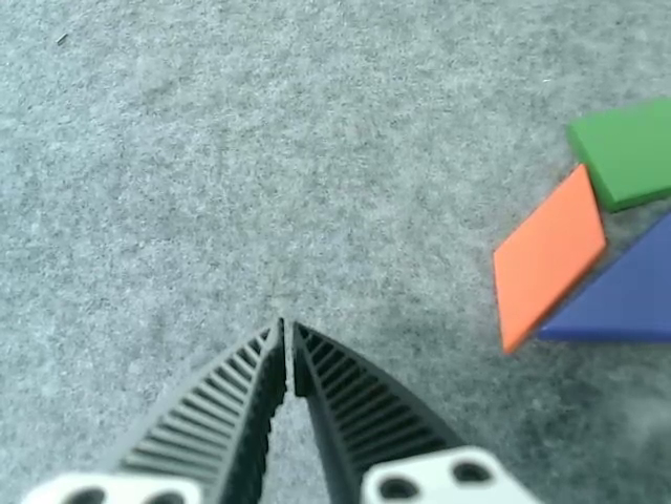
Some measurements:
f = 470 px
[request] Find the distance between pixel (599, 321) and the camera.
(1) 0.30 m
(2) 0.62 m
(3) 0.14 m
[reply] 3
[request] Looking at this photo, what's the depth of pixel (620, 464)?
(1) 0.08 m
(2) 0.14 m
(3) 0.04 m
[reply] 2
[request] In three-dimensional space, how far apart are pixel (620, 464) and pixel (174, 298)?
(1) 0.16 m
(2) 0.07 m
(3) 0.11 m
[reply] 1
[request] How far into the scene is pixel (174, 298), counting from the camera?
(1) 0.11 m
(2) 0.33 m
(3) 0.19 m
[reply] 3
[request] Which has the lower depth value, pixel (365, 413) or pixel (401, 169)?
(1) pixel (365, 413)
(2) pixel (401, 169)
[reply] 1
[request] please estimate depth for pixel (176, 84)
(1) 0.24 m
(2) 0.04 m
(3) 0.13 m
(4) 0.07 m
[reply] 1
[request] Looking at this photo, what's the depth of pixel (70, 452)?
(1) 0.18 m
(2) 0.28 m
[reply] 1
